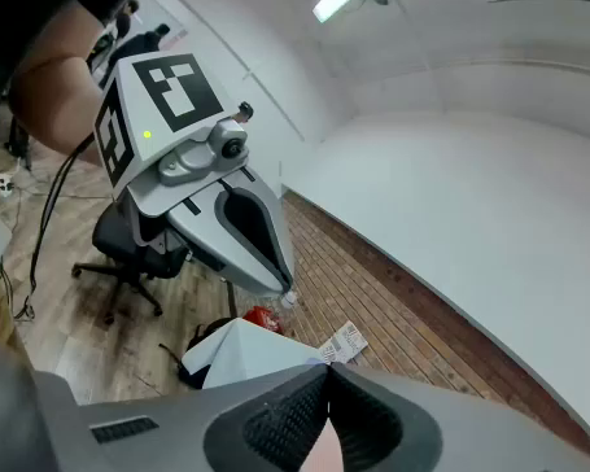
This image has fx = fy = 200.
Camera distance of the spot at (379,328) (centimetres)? 95.4
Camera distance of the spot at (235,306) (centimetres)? 214.1
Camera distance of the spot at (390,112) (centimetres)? 246.8
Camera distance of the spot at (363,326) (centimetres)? 102.7
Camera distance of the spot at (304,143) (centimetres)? 328.3
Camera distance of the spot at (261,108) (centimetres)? 295.7
